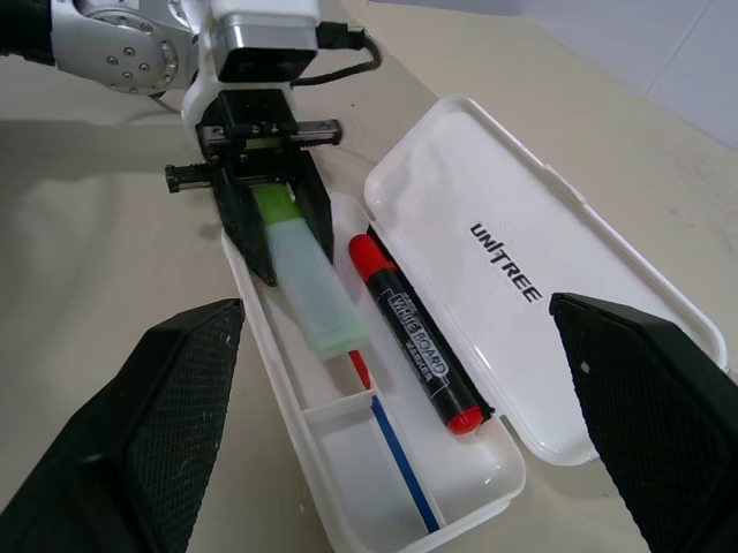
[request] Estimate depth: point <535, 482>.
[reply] 203mm.
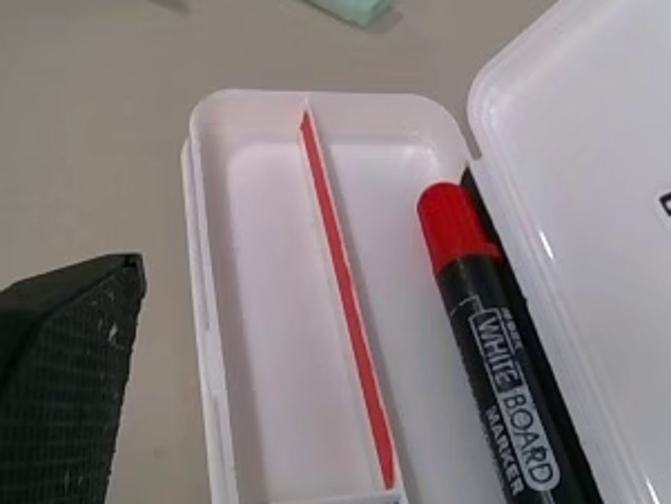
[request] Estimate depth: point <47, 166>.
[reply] 267mm.
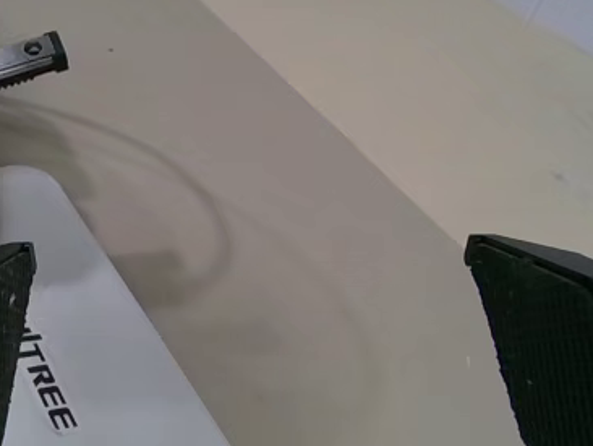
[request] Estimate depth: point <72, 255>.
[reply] 242mm.
